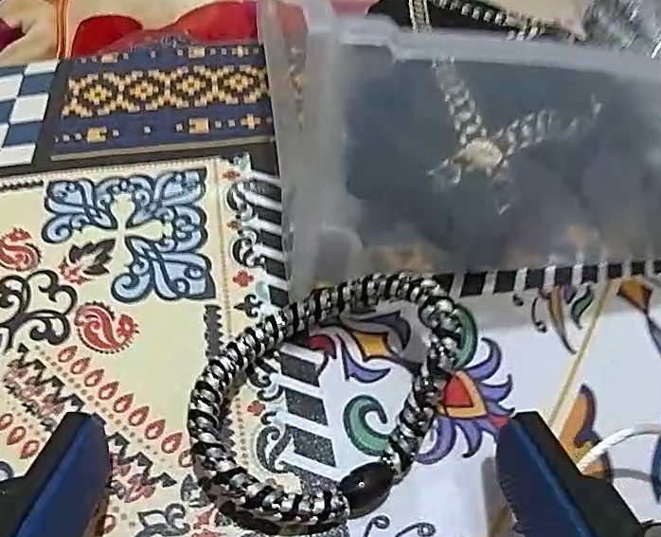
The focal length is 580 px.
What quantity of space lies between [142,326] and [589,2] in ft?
0.584

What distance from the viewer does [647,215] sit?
151mm

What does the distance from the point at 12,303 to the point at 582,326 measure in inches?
6.29

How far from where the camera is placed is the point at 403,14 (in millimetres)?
191

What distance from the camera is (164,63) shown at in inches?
8.63

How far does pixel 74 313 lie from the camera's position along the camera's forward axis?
0.468 ft

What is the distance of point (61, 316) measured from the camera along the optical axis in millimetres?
142

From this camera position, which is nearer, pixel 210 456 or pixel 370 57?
pixel 370 57

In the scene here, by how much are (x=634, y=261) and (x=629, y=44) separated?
7.1cm

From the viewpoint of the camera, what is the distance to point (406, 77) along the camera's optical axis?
0.101m

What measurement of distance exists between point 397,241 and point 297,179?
3.3 cm

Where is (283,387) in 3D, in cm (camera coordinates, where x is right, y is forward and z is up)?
(-1.1, 13.6, -2.8)

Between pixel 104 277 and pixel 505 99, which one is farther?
pixel 104 277

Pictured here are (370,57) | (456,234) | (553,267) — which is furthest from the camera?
(553,267)

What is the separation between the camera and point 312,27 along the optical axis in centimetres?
9.2

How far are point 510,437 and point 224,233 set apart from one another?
9.8cm

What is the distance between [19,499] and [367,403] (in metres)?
0.082

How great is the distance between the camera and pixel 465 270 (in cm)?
15.9

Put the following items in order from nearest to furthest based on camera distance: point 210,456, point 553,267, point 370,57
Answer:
point 370,57, point 210,456, point 553,267

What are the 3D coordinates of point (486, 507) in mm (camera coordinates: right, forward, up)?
(35, 120, -54)

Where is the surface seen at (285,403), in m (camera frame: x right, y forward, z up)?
(-0.010, 0.133, -0.032)

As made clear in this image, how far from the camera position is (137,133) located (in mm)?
192
